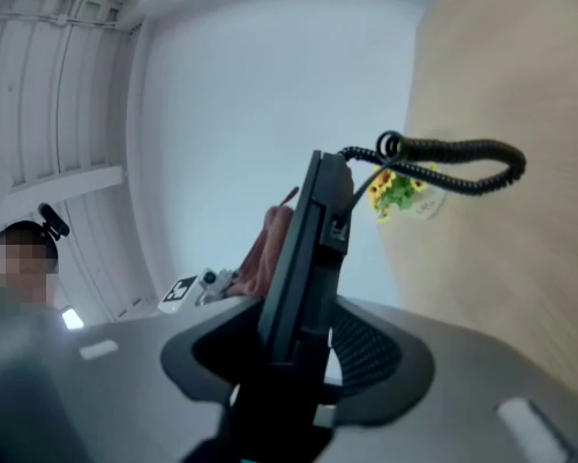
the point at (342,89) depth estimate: 609 millimetres.
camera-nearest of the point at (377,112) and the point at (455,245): The point at (455,245).
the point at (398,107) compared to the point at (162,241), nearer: The point at (398,107).
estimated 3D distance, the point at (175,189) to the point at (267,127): 809 millimetres.
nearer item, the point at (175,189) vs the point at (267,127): The point at (267,127).
